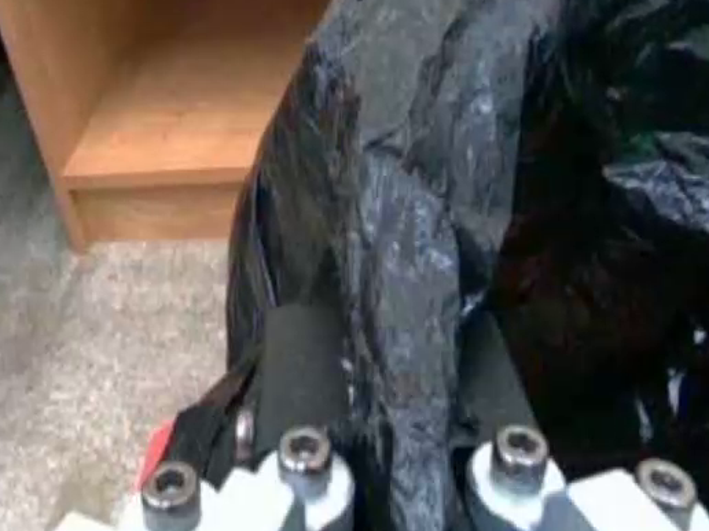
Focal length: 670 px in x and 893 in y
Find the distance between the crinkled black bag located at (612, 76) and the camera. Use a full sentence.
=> The crinkled black bag located at (612, 76) lies at roughly 0.179 meters from the camera.
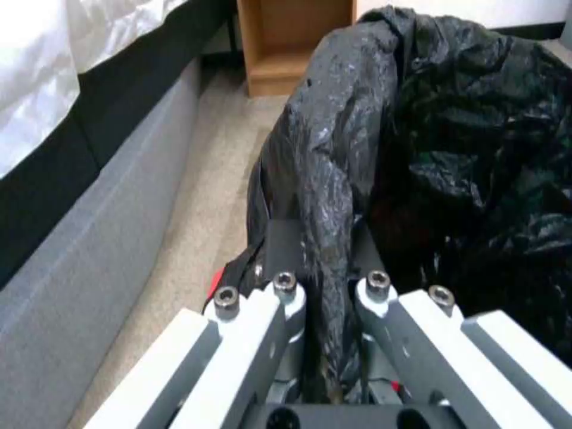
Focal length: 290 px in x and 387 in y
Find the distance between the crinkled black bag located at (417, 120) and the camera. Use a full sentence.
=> The crinkled black bag located at (417, 120) lies at roughly 0.170 meters from the camera.
